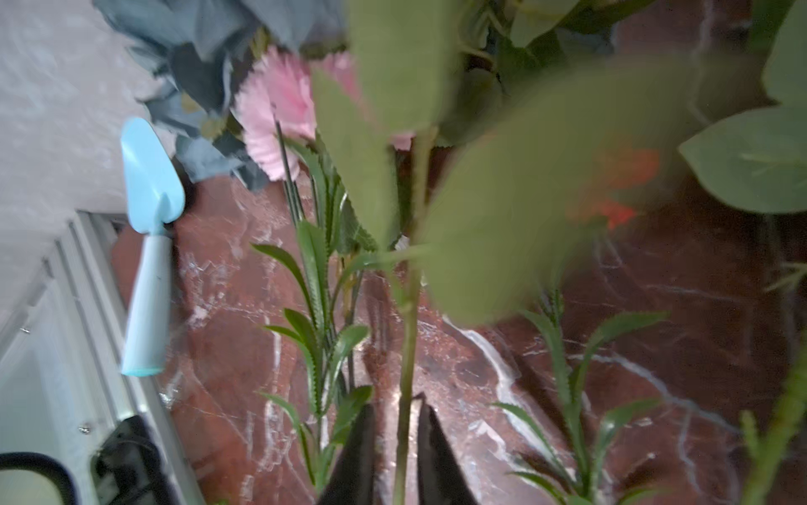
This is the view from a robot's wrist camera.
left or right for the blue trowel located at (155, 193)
Left.
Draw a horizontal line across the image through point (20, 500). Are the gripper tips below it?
No.
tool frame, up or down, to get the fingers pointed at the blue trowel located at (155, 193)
Up.
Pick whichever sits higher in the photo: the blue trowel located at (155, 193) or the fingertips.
The blue trowel located at (155, 193).
